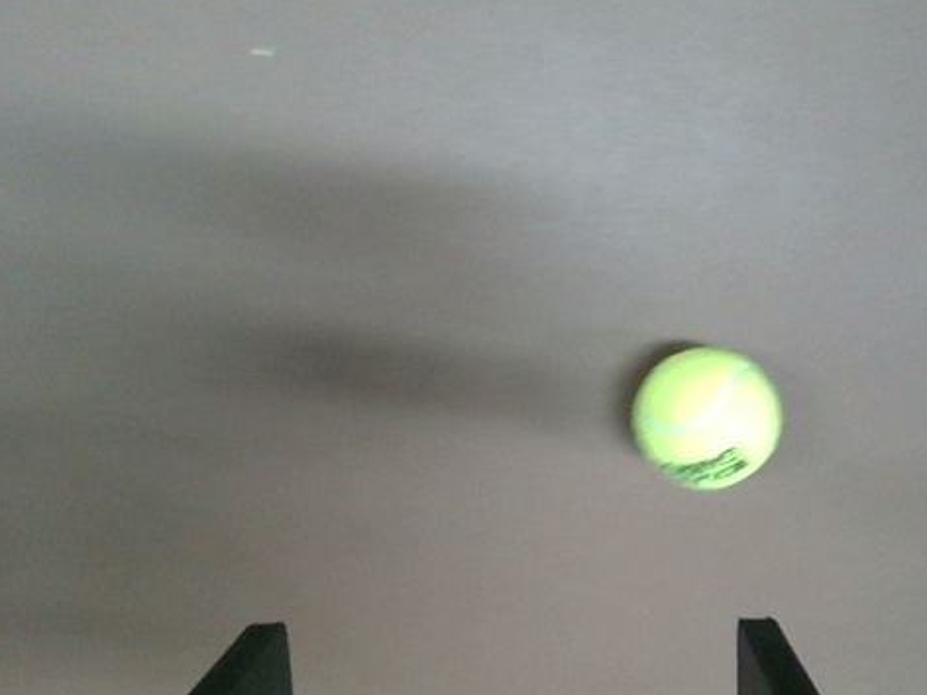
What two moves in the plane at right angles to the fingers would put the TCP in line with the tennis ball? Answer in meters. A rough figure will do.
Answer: Go 0.08 meters to the right and 0.01 meters up.
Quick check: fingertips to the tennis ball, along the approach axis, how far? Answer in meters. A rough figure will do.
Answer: 0.19 meters forward.
